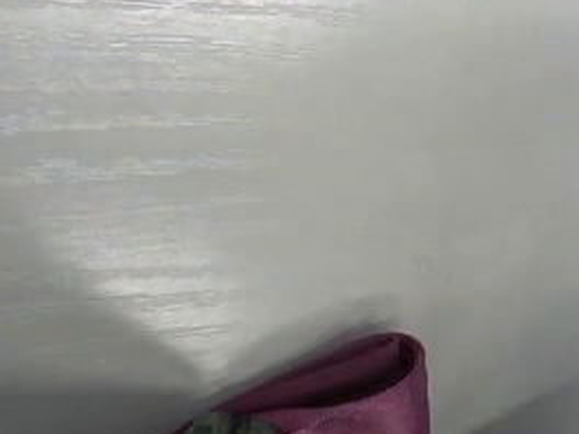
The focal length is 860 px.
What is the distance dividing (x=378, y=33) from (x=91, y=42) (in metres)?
0.05

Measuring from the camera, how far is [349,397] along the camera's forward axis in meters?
0.16

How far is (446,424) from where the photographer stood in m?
0.19

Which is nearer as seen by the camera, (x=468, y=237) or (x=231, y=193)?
(x=231, y=193)

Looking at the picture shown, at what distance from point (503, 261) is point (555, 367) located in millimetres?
39

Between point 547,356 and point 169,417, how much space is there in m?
0.10

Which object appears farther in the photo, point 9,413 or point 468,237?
point 468,237

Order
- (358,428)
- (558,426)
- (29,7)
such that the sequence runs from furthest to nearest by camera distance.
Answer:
(558,426), (358,428), (29,7)

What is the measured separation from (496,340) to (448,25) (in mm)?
72

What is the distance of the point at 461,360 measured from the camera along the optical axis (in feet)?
0.61

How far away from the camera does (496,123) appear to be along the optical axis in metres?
0.17

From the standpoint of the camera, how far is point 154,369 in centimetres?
14.4

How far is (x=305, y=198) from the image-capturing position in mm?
152

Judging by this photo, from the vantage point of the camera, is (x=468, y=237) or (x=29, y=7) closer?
(x=29, y=7)

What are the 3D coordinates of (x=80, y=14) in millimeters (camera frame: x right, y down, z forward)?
(-29, -28, 123)

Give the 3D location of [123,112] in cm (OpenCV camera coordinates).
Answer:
(-2.5, -1.5, 13.0)

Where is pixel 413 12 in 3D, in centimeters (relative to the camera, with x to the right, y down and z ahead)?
(2.1, -3.5, 15.5)

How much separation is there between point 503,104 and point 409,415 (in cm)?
6.4

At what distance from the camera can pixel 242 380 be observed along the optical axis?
6.09 inches

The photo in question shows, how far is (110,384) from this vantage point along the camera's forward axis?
0.458 ft

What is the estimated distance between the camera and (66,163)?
0.13 meters

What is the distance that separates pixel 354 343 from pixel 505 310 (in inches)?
1.65

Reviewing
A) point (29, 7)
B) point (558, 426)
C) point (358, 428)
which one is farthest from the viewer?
point (558, 426)
